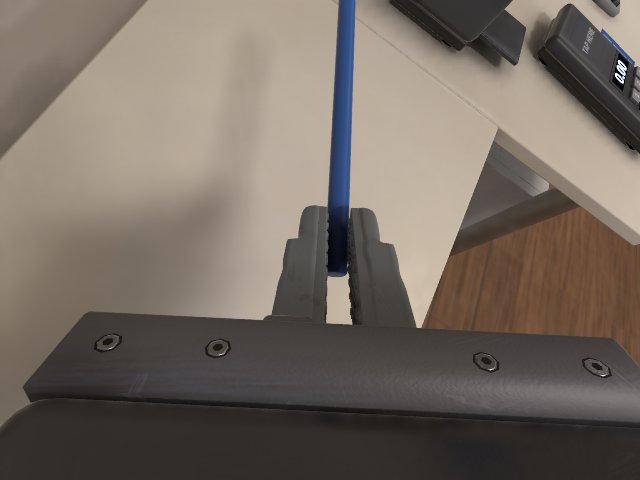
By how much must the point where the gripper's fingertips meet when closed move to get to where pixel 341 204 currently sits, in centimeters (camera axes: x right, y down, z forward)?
(0.2, -1.0, 0.3)

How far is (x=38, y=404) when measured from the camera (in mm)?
59

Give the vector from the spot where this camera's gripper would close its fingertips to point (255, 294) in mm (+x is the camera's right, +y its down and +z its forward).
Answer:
(-54, 45, 104)

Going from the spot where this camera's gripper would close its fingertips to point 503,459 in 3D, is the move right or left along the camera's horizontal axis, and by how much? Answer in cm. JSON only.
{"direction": "right", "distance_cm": 1.9}

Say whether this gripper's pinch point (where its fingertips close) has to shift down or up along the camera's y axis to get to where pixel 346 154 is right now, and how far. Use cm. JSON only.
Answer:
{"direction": "up", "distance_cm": 3.5}

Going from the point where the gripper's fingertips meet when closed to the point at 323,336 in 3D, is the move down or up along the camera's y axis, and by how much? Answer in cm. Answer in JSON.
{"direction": "down", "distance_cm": 2.5}

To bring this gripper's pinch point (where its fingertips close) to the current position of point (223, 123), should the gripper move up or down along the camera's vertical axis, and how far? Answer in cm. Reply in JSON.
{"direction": "up", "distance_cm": 8.8}

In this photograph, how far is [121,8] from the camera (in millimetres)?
447

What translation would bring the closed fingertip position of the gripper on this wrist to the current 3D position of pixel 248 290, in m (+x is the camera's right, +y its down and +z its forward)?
(-0.059, 0.042, 0.103)

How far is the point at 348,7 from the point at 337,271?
0.154 metres

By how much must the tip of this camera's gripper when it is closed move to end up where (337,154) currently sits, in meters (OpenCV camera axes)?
(0.001, -0.035, 0.012)

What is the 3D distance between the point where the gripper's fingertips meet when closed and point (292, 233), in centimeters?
13.4

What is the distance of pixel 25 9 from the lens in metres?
0.324

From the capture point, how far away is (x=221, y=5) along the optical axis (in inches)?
13.25

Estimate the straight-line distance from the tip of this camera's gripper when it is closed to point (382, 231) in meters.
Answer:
0.172

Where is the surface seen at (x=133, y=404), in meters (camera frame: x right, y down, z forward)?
(-0.030, 0.026, 0.060)

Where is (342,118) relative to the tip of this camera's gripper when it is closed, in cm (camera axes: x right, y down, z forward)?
(0.3, -5.4, 1.9)

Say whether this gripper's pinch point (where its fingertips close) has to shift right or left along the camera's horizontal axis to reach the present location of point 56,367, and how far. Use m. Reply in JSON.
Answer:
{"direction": "left", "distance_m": 0.054}
